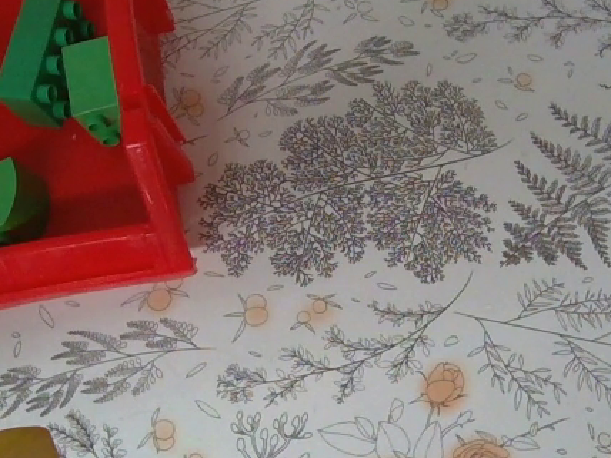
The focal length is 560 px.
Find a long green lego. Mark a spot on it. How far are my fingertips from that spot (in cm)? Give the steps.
Where the fingertips would meet: at (336, 452), depth ≈ 9.3 cm
Long green lego: at (89, 63), depth ≈ 26.3 cm
Forward = object depth − fingertip depth = 26.3 − 9.3 = 17.0 cm
Right of the fingertips ≈ -11.5 cm
Down from the fingertips ≈ -12.0 cm
Total distance = √(forward² + right² + down²) = √(17.0² + (-11.5)² + (-12.0)²) = 23.8 cm
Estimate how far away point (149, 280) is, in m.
0.243
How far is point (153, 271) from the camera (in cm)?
24.0
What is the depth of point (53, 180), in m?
0.283
